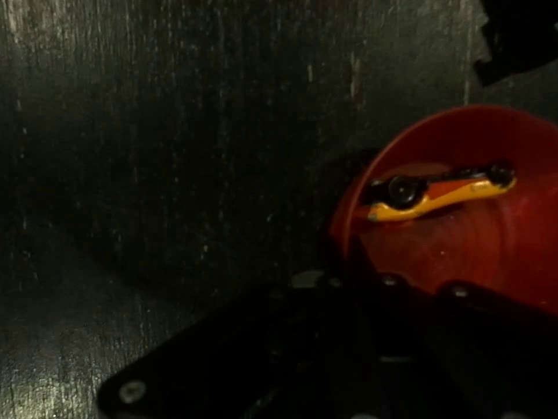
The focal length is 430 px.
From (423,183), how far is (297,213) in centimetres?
5.8

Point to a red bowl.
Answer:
(557, 238)

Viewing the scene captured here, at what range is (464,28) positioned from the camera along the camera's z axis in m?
0.20

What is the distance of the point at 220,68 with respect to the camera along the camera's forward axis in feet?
0.63

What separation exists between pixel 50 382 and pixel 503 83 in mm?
263

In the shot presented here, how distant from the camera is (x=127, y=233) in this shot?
0.660 feet

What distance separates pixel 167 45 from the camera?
0.19m

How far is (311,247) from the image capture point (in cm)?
20.9

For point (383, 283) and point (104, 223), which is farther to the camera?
point (104, 223)

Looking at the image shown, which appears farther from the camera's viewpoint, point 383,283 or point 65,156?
point 65,156

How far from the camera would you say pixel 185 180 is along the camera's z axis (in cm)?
19.9

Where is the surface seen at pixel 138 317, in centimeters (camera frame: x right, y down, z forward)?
(-7.0, 5.3, 20.8)

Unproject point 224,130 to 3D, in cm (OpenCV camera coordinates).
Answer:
(-2.6, -3.7, 19.7)

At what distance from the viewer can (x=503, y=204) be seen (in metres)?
0.20

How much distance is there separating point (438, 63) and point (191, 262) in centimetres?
14.8

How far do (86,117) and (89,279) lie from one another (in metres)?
0.08

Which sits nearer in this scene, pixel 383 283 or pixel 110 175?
pixel 383 283

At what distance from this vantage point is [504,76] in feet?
0.67
